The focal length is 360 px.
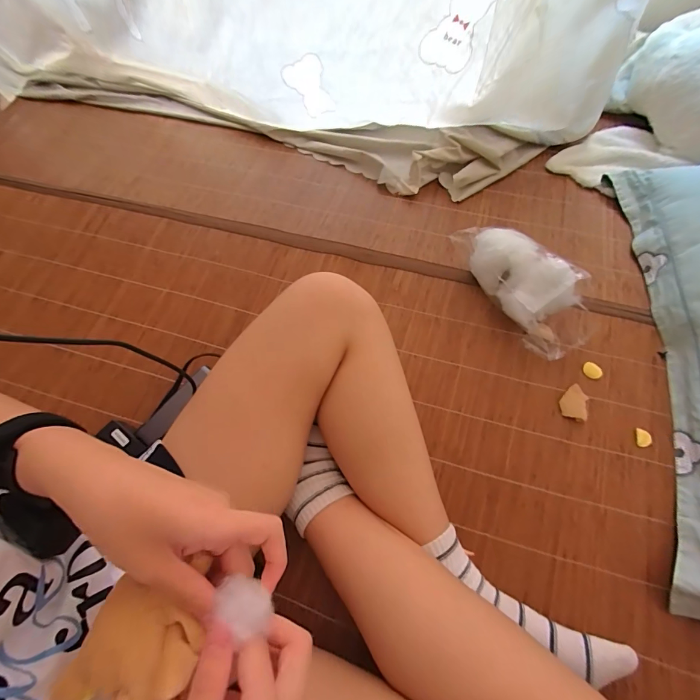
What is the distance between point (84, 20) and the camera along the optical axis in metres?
0.769

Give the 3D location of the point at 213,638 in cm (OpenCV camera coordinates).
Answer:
(-7.7, 16.3, 20.2)

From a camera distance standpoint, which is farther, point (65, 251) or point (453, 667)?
point (65, 251)

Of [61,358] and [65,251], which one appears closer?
[61,358]

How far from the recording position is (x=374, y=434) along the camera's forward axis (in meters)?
0.431

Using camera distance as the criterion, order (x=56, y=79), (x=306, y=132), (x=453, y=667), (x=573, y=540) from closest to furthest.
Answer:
(x=453, y=667)
(x=573, y=540)
(x=306, y=132)
(x=56, y=79)

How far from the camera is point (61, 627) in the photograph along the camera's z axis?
9.67 inches

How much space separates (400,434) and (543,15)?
2.345 ft

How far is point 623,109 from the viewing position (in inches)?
28.67

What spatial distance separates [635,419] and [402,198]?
517mm

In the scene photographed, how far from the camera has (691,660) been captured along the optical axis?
0.384m

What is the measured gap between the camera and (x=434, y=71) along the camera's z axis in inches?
22.80

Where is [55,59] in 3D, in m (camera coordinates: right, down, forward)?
(-0.708, -0.699, 0.859)

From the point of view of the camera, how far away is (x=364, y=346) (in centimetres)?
42.6

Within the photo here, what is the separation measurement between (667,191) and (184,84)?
95.7 centimetres

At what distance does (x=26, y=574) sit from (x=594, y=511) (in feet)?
1.876

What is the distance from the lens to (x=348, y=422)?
431mm

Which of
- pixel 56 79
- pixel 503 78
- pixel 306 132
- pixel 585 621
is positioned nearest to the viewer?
pixel 585 621

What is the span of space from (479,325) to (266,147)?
0.573 metres

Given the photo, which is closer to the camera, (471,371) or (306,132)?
(471,371)

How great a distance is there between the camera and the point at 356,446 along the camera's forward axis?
0.432 metres

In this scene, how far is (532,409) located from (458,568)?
235mm

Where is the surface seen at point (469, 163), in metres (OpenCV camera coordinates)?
(0.231, -0.359, 0.688)
